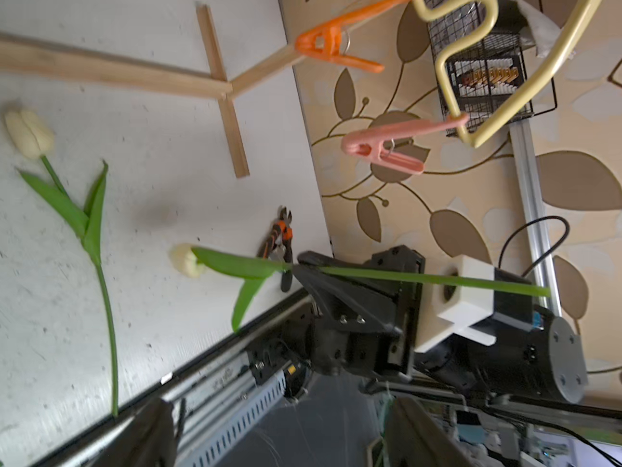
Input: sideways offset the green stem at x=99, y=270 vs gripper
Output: Seen from the wrist camera, the green stem at x=99, y=270 is offset from the fingertips by 214 millimeters to the left.
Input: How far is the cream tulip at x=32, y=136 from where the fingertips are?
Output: The gap from the gripper tips to the cream tulip at x=32, y=136 is around 379 millimeters.
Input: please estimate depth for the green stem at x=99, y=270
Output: The range from the camera to the green stem at x=99, y=270 is 375 millimeters.
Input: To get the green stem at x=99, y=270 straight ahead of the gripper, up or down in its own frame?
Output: In the end effector's frame, the vertical direction toward the green stem at x=99, y=270 is down.
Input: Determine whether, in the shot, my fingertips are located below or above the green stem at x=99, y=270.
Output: The fingertips appear below the green stem at x=99, y=270 in the shot.
